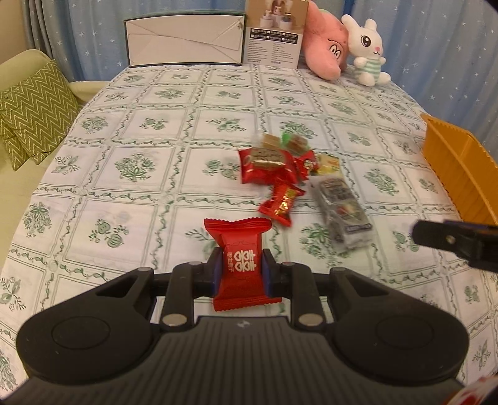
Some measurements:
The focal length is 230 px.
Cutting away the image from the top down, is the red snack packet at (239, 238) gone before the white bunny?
No
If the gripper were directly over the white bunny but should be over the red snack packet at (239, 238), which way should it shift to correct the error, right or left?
Left
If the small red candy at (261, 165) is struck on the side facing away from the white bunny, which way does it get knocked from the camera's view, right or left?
Right
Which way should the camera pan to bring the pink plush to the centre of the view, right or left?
Right
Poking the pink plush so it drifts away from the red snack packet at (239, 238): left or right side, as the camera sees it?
Left
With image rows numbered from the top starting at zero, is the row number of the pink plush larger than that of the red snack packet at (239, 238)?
No
